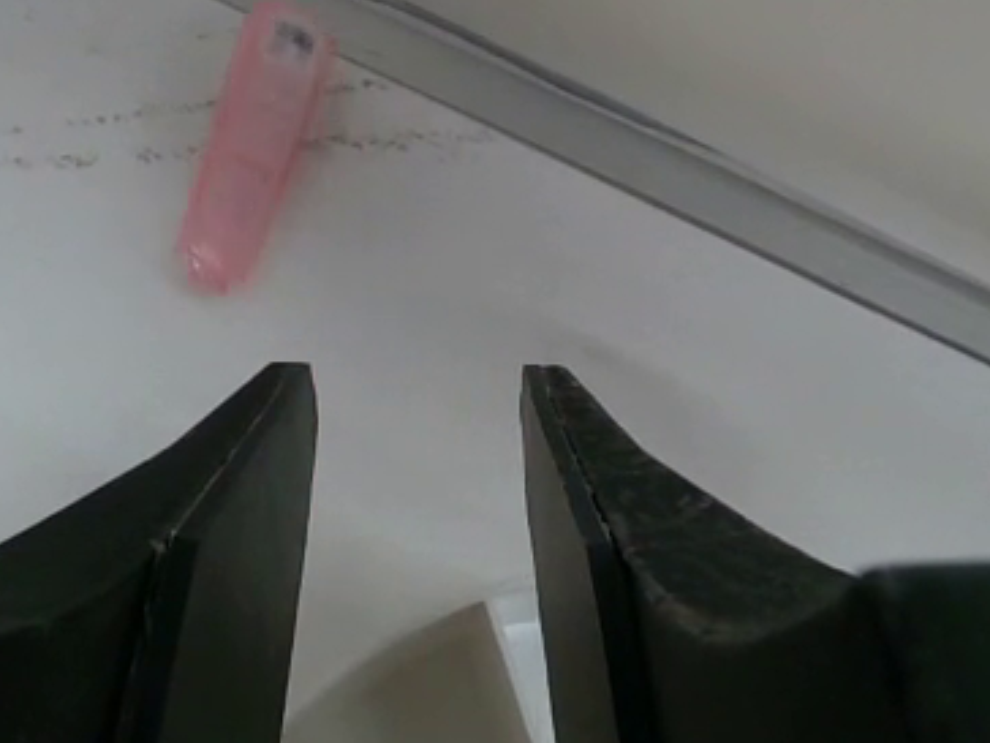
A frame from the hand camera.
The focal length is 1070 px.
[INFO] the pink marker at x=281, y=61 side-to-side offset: Left 4.6 centimeters
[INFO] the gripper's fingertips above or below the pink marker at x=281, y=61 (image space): Below
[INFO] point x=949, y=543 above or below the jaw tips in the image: Below
